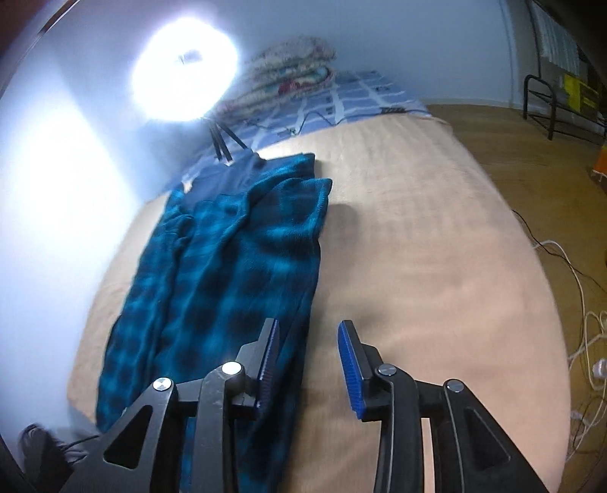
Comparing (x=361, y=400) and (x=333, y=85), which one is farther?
(x=333, y=85)

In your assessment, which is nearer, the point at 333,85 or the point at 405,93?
the point at 405,93

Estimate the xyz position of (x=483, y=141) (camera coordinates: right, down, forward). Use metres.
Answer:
(0.885, -0.608, 0.786)

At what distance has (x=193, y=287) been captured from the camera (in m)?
0.34

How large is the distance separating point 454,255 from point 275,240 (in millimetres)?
231

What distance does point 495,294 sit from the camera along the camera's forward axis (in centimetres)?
18.9

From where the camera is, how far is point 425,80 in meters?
1.05

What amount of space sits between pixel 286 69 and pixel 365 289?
109.7cm

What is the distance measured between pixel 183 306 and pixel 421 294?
0.33 meters

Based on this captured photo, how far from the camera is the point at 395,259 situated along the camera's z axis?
26.1 centimetres

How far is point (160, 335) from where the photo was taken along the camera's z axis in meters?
0.30

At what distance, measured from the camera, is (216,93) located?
487 mm

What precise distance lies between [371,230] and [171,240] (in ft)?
1.20

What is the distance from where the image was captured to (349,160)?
0.41 meters

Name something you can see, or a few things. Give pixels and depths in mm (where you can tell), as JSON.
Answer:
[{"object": "ring light", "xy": [186, 72]}, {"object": "bare cover", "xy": [417, 247], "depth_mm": 258}, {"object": "metal rack", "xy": [550, 102]}]

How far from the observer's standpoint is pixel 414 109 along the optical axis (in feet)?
1.68

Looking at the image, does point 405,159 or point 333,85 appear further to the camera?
point 333,85

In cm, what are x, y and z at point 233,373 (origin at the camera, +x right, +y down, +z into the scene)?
(-2.5, 3.9, 7.5)
